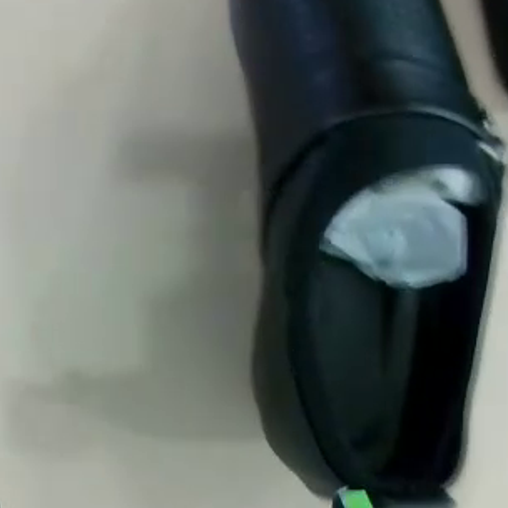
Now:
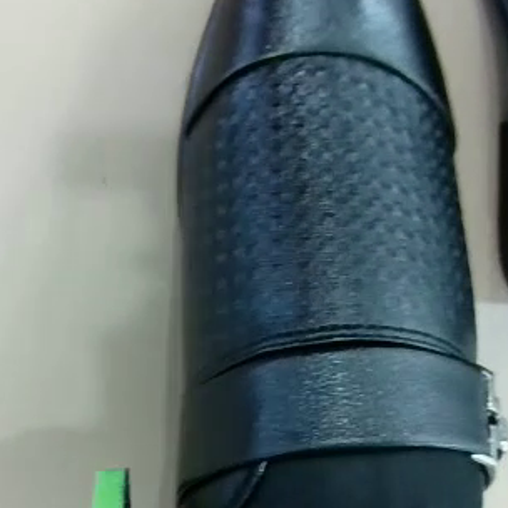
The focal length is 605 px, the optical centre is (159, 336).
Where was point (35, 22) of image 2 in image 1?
out of view
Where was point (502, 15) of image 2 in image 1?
out of view
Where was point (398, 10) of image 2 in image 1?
out of view
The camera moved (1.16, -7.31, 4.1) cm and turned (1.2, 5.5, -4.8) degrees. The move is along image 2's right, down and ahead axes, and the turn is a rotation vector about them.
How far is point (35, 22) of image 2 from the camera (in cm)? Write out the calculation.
Same point in image 1: out of view, so can't triangulate
Estimated depth ≈ 16.4 cm
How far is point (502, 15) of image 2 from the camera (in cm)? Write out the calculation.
Same point in image 1: out of view, so can't triangulate
Estimated depth ≈ 17.6 cm
